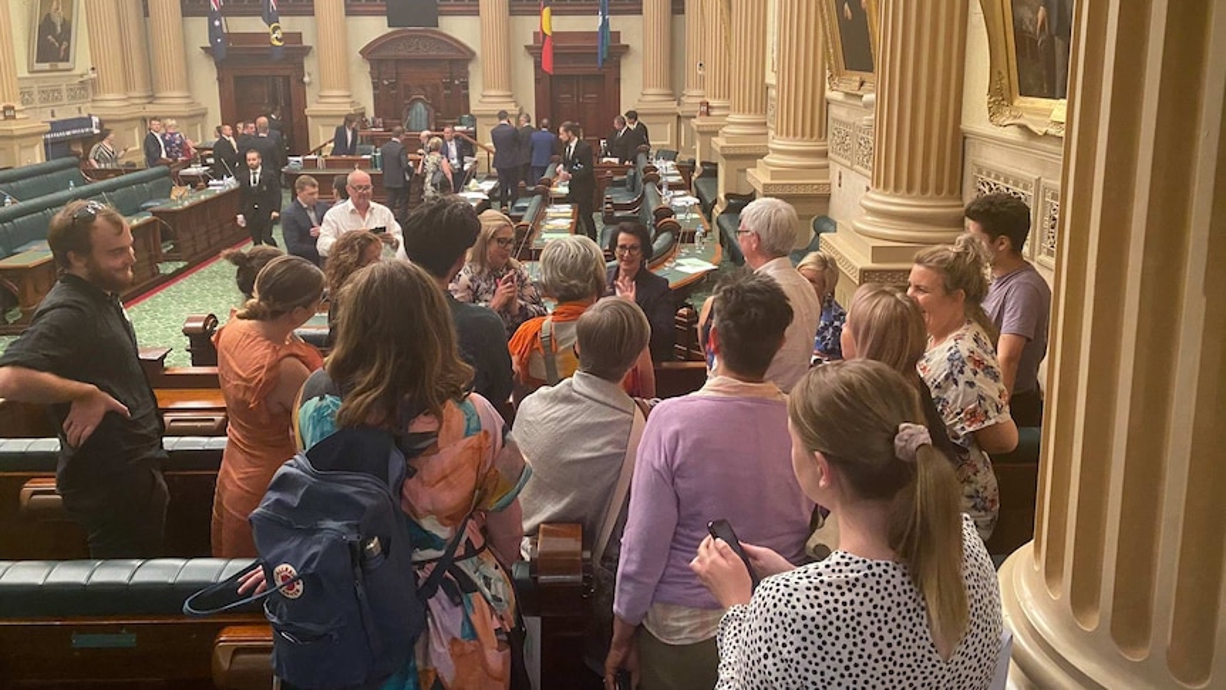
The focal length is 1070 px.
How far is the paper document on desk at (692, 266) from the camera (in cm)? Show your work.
Opposite edges: (672, 265), (716, 265)
Real span ≈ 30.8 cm
Span in the image = 716 - 672 = 44 px
Depth = focal length * real span / span in the image = 1070 * 30.8 / 44 = 749.0 cm
